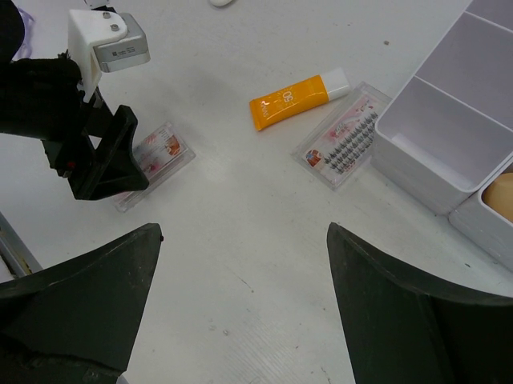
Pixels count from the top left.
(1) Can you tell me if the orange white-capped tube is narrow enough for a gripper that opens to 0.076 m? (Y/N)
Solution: Y
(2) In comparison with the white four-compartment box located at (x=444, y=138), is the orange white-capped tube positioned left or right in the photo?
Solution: left
